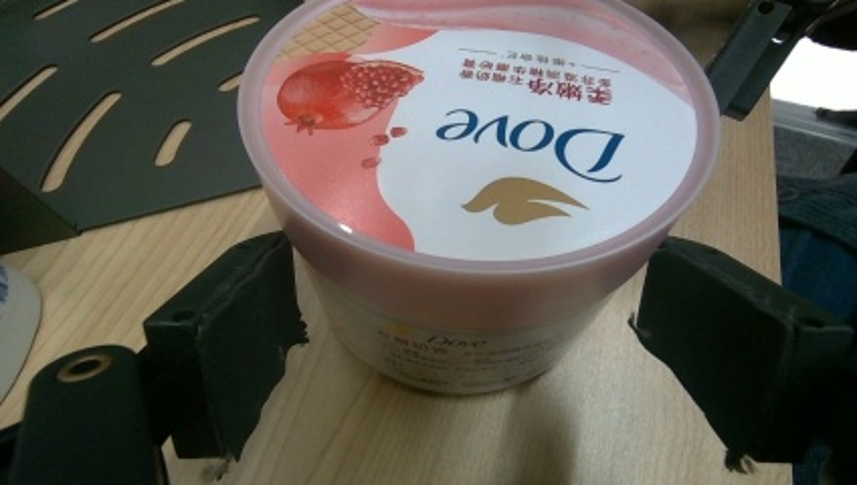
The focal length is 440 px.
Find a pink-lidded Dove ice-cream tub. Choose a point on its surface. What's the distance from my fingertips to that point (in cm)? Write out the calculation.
Where the fingertips would meet: pixel (466, 272), depth ≈ 11.4 cm
Pink-lidded Dove ice-cream tub: pixel (484, 152), depth ≈ 7.2 cm
Forward = object depth - fingertip depth = 7.2 - 11.4 = -4.2 cm
Right of the fingertips ≈ -0.1 cm
Down from the fingertips ≈ -2.2 cm
Distance = √(forward² + right² + down²) = √((-4.2)² + (-0.1)² + (-2.2)²) = 4.7 cm
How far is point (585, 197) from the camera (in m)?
0.067
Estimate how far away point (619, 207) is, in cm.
6.7
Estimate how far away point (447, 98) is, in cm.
7.8
